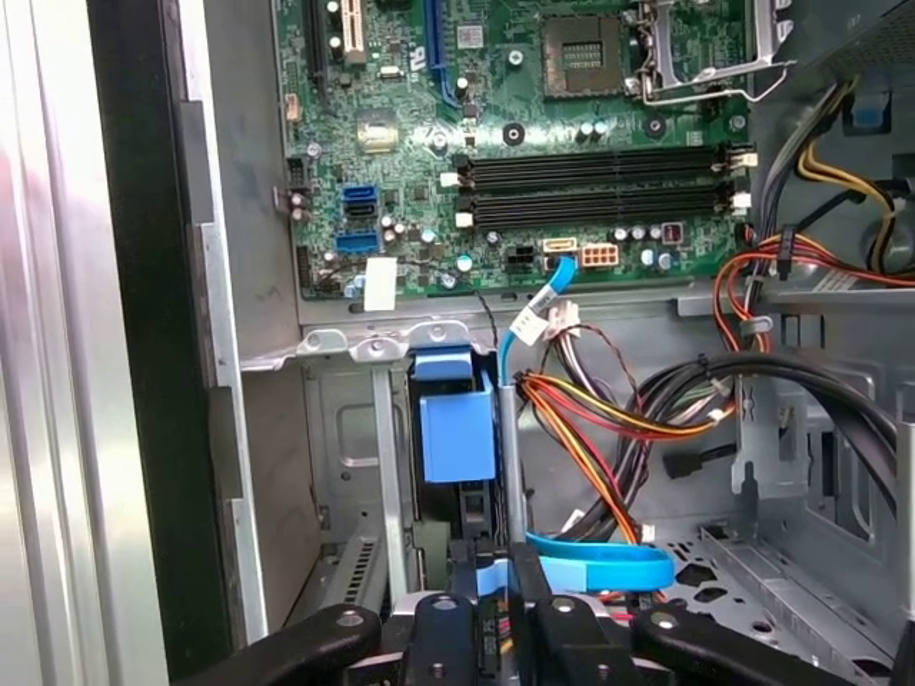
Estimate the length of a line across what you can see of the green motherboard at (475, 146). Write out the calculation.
Physical size ≈ 24.1 cm
Edge pixels: (287, 149), (745, 142)
Size in pixels = √((745 − 287)² + (149 − 142)²) = 458 px
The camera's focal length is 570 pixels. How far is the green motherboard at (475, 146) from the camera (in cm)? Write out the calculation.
Depth = focal length × physical size ÷ size in pixels = 570 × 24.1 ÷ 458 = 30.0 cm
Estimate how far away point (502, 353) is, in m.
0.258
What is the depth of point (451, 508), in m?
0.175
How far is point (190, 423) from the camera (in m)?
0.151
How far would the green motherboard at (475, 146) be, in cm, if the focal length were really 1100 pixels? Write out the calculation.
Depth = focal length × physical size ÷ size in pixels = 1100 × 24.1 ÷ 458 = 57.9 cm
